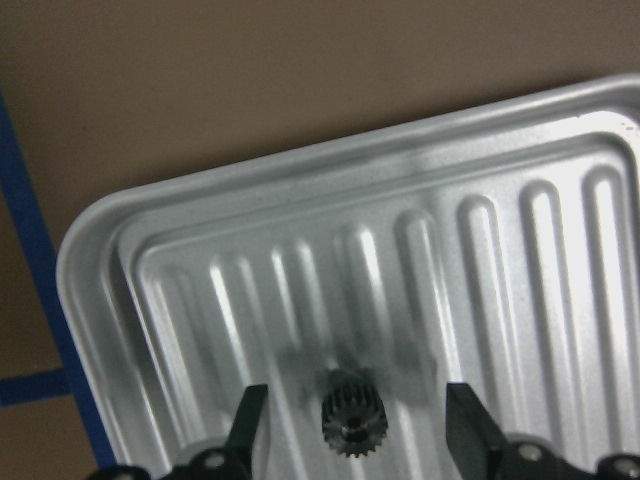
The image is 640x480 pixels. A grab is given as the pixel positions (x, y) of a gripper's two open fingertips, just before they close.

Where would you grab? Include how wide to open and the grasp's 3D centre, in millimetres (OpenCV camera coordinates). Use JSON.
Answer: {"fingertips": [[290, 421], [419, 405]], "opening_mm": 44, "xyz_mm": [10, 60, 156]}

